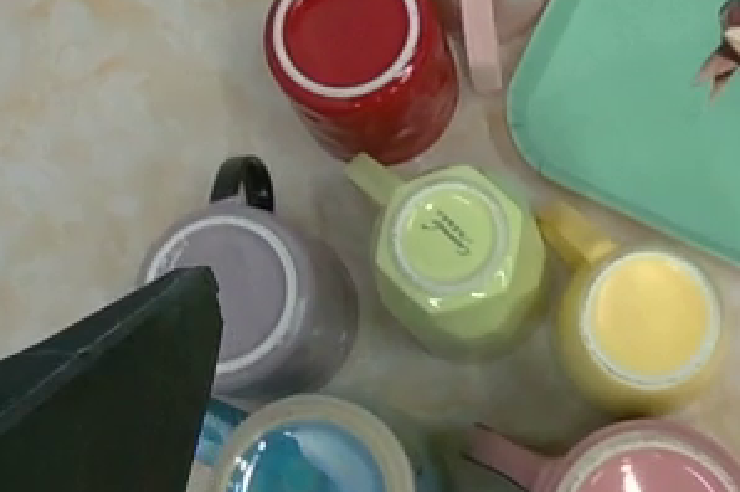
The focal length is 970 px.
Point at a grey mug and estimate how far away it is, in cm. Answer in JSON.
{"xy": [254, 296], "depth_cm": 42.4}
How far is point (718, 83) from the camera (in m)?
0.516
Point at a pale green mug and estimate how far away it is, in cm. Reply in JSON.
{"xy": [453, 257], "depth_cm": 39.7}
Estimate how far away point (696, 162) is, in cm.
50.7
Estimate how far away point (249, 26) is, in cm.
55.2
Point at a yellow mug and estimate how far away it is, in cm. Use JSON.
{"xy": [641, 326], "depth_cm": 39.1}
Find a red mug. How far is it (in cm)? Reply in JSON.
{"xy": [361, 53], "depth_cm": 45.0}
